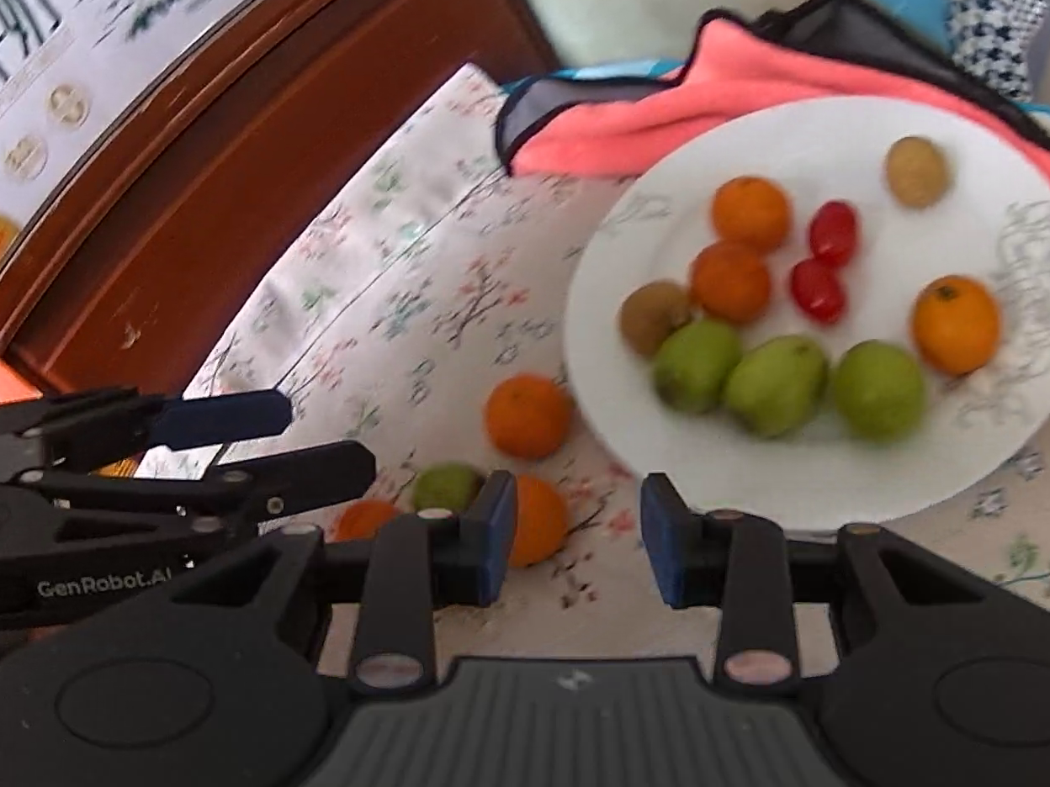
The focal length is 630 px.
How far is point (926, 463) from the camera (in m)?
0.16
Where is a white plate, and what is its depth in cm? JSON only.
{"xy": [1004, 230], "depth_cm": 19.1}
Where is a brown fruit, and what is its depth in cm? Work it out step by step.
Position in the image: (654, 310)
Opposite edges: (624, 340), (682, 286)
Size in pixels = √((682 − 624)² + (340 − 286)²) = 79 px
True size ≈ 2.9 cm
Depth = focal length × true size / size in pixels = 630 × 2.9 / 79 = 23.1 cm
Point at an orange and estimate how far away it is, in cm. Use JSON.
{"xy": [957, 322], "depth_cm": 16.3}
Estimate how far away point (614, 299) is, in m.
0.26
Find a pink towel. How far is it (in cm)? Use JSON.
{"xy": [733, 75], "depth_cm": 29.7}
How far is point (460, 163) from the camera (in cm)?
41.0
